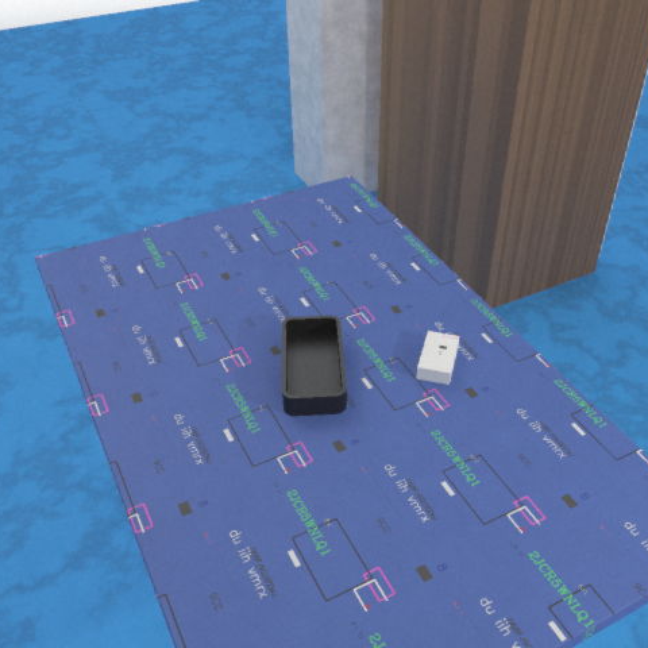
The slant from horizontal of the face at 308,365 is 0 degrees.
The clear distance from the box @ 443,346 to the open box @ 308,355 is 109 millimeters.
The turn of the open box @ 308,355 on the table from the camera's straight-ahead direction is 1 degree.
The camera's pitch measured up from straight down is 50 degrees.
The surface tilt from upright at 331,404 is 0 degrees.
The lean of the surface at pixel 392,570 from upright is 90 degrees.
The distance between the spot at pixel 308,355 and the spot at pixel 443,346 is 210 millimeters.
